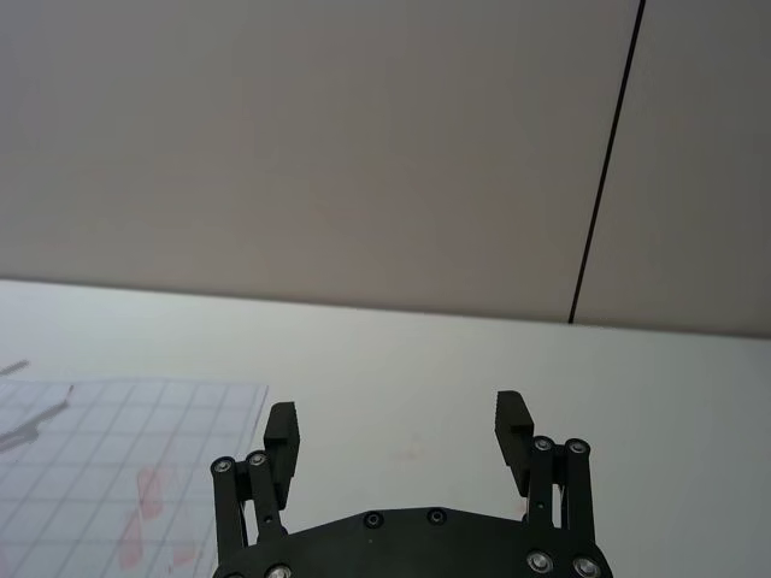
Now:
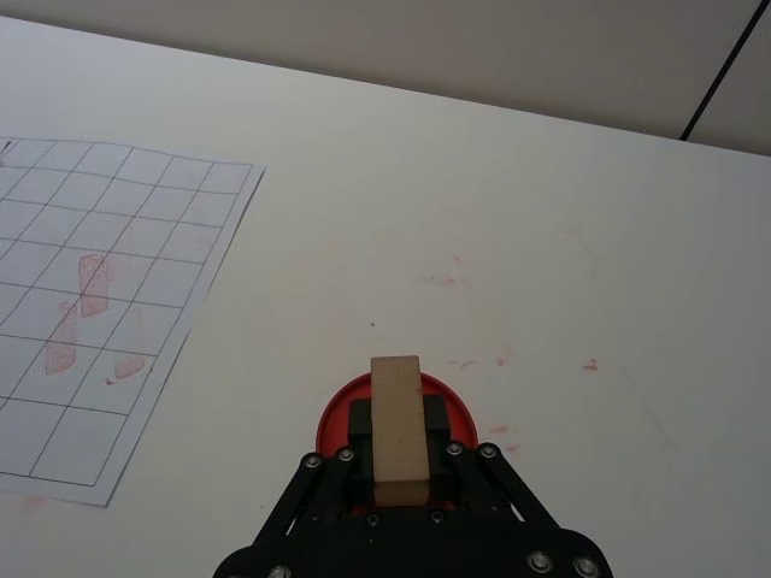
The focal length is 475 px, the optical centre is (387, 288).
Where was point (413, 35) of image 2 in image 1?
[364, 274]
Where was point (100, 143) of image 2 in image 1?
[142, 380]
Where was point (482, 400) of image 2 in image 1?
hidden
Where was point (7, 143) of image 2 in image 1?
[71, 388]
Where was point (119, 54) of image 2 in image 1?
[149, 308]
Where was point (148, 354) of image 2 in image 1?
[197, 542]
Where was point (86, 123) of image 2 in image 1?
[129, 365]
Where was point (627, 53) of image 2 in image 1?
[511, 273]
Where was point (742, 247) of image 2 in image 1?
[615, 398]
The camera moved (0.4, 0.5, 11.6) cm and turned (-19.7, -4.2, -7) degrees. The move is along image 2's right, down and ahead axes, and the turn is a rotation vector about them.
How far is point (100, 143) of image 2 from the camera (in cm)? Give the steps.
Match in image 1: (142, 380)
Lens distortion: small
Corrected for the turn = (142, 380) rotated by (19.7, 4.2, 7) degrees = (185, 187)
Shift in x = 185 - 100 = 85 px
Pixels from centre = 185 - 387 = -202 px
Depth = (focal length * move right - pixels from centre * move ahead) / shift = (475 * 0.4 - (-202) * 11.6) / 85 = (190 - (-2343.2)) / 85 = 2533.2 / 85 = 29.8 cm
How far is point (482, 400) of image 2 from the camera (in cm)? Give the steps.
Match in image 1: hidden, so can't triangulate
Depth: about 21.7 cm
